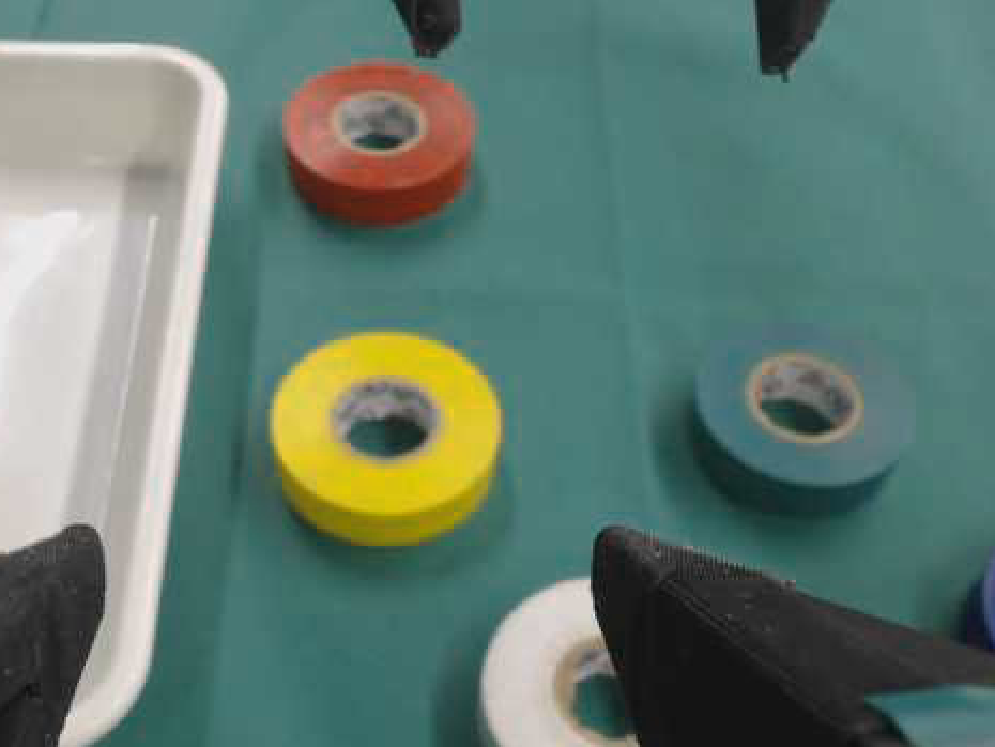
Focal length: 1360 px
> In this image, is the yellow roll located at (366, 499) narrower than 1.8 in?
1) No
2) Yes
1)
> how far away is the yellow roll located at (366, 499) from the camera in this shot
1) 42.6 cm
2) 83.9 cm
1)
